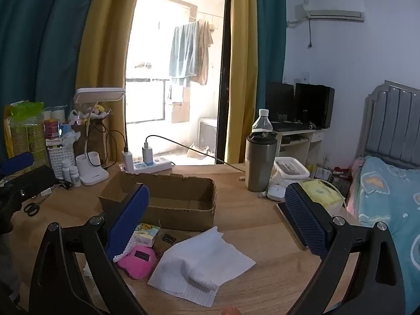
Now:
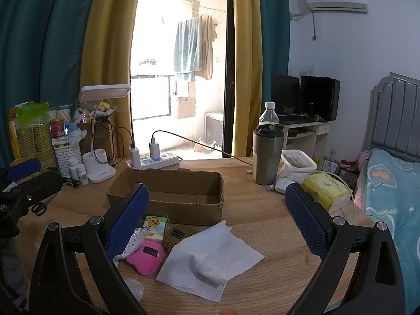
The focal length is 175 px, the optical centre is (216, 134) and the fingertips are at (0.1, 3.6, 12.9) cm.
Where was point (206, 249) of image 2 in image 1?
[198, 255]
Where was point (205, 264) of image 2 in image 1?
[196, 269]
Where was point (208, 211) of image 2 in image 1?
[200, 217]
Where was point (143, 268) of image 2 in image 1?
[134, 272]
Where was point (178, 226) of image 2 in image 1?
[170, 231]
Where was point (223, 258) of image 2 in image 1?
[215, 264]
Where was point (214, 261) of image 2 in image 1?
[205, 266]
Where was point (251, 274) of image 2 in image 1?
[242, 280]
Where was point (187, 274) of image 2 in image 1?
[179, 279]
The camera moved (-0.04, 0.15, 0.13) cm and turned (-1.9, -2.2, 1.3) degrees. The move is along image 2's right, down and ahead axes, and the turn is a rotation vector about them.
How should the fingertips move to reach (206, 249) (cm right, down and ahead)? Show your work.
Match in image 1: (198, 255)
Lens distortion: too large to triangulate
Depth by eye ≈ 25.5 cm
Right of the camera ≈ -1.7 cm
Down from the camera ≈ 20.1 cm
Offset = (right, down, depth) - fingertips = (-1.7, 20.1, 25.5) - (0.1, 3.6, 12.9) = (-1.8, 16.5, 12.6) cm
Is that point where the fingertips would close? no
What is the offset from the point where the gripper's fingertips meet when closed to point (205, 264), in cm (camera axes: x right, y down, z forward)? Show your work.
Match in image 1: (196, 269)
Lens distortion: too large to triangulate
Depth by eye ≈ 21.5 cm
Right of the camera ≈ -1.8 cm
Down from the camera ≈ 20.2 cm
Offset = (right, down, depth) - fingertips = (-1.8, 20.2, 21.5) - (0.1, 3.6, 12.9) = (-1.9, 16.6, 8.6) cm
Is that point where the fingertips would close? no
